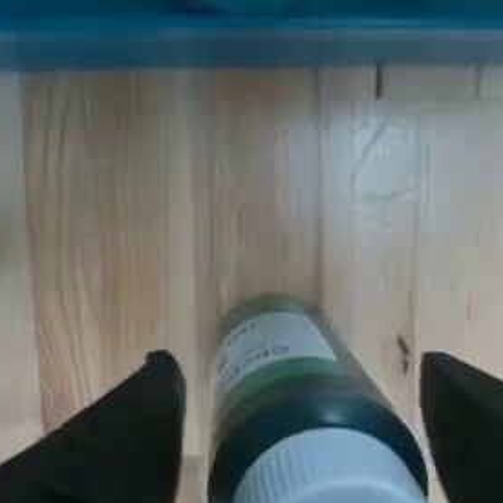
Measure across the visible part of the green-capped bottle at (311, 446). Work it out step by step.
Actual size: about 3.0 cm
Edges: (213, 446), (417, 446)
Size in the image = 417 - 213 = 204 px
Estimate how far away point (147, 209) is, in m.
0.16
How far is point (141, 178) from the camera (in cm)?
15.7
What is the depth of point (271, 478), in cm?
7.5
